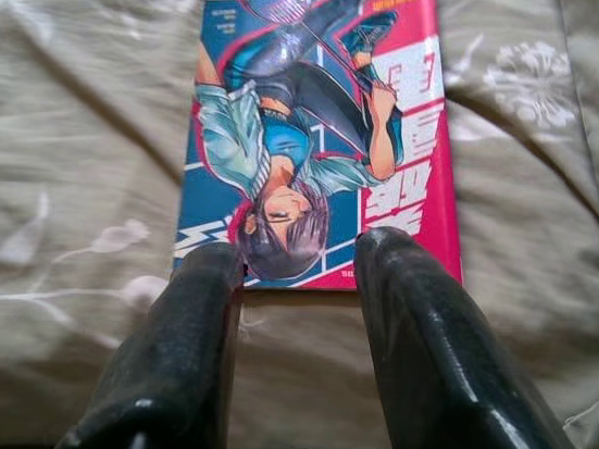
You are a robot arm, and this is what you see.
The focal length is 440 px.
The depth of the spot at pixel (300, 410) is 23.6cm.
Measured from the camera, the spot at pixel (42, 311) is 22.9cm away.
The spot at pixel (476, 178) appears at a camera distance of 23.9cm.
The camera depth at the spot at pixel (496, 46) is 26.1cm.
